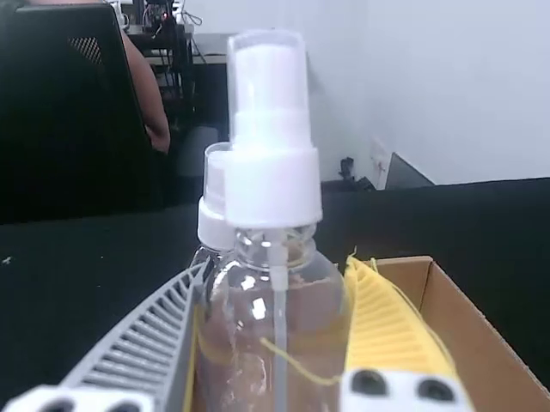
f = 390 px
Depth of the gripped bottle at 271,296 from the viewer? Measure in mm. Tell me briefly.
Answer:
Close to 100mm.
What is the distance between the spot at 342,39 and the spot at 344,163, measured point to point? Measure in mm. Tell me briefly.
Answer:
487mm
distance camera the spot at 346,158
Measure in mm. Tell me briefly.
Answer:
1634mm from the camera.
